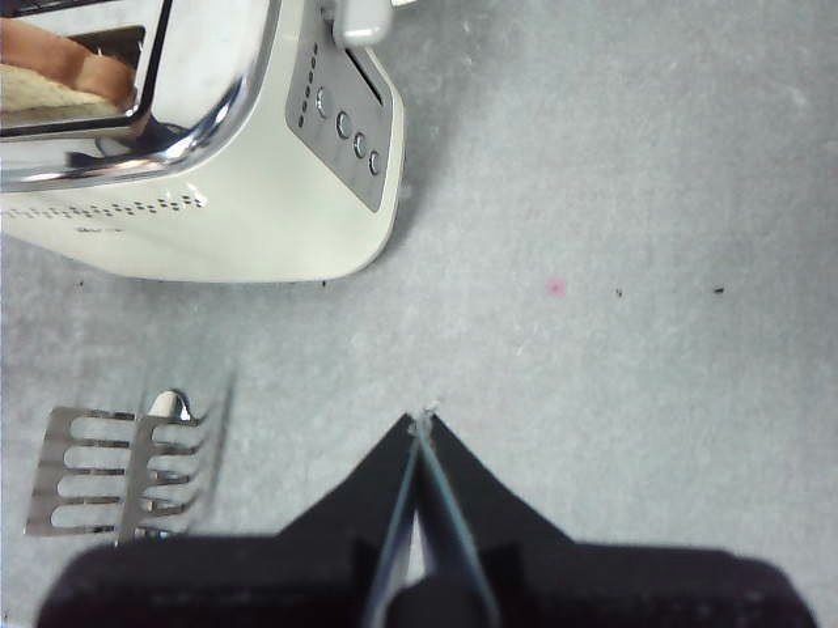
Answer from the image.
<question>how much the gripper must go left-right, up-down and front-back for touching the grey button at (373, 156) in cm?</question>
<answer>3.1 to the left, 3.3 up, 23.6 forward</answer>
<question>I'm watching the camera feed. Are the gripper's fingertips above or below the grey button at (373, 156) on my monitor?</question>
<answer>below</answer>
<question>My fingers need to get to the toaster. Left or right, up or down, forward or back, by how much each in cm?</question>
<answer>7.7 to the left, 4.0 up, 14.4 forward</answer>
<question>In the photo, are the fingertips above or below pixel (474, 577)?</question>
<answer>above</answer>
